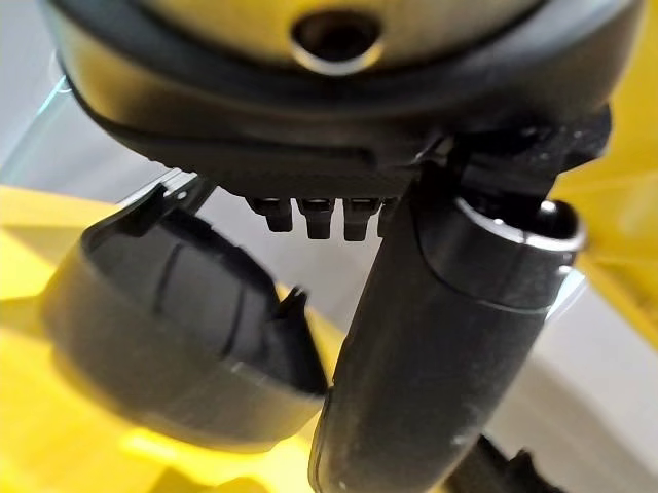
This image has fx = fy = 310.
the point at (391,292) depth estimate: 6.7 cm.
estimated depth of the point at (396,413): 7.2 cm.
depth of the point at (244,144): 5.5 cm.
the point at (232,368) z distance from camera: 13.7 cm.
depth at the point at (121,314): 12.7 cm.
the point at (140,396) depth from viewpoint: 13.5 cm.
lens-to-point at (472,182) distance: 5.6 cm.
d(the point at (391,292), the point at (244,144)): 4.1 cm.
